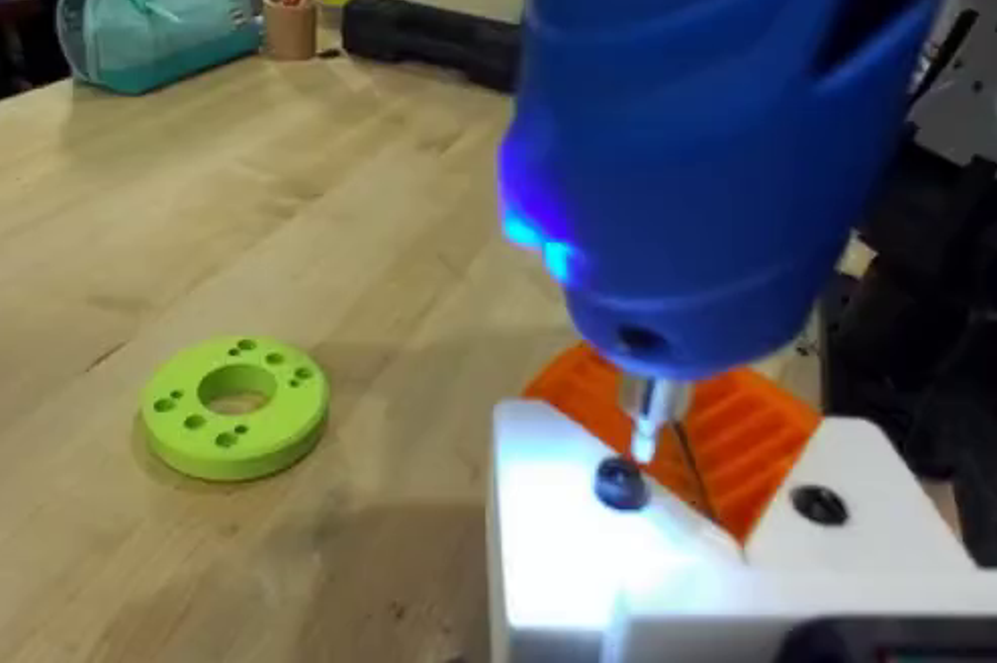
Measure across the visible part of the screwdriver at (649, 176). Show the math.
Physical span ≈ 5.3 cm
Endpoints: (502, 158), (857, 203)
Span in pixels = √((857 − 502)² + (203 − 158)²) = 358 px
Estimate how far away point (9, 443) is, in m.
0.34
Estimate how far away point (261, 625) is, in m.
0.29
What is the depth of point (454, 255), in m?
0.53
